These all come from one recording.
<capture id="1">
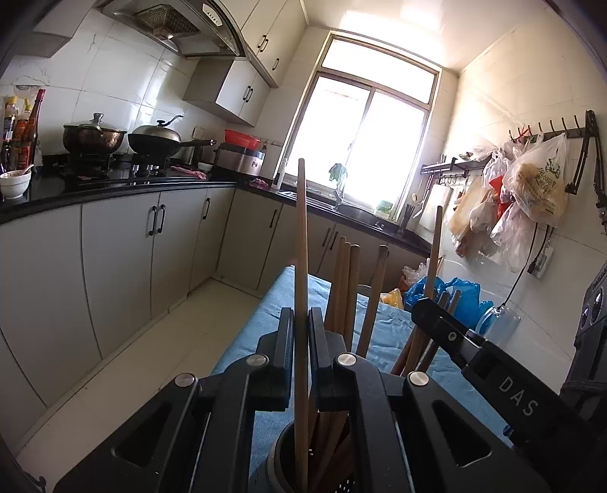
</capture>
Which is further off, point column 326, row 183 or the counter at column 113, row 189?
Point column 326, row 183
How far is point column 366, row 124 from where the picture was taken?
~1.86 m
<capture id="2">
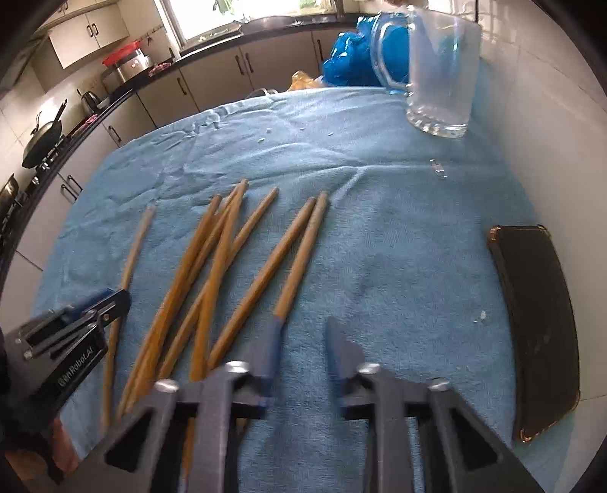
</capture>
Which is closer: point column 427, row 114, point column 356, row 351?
Point column 356, row 351
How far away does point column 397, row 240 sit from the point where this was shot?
~0.15 m
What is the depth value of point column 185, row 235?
~0.18 m
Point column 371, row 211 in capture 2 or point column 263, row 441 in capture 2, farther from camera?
Point column 371, row 211 in capture 2
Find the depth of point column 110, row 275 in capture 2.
~0.18 m
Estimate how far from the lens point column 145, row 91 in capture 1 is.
~0.87 m
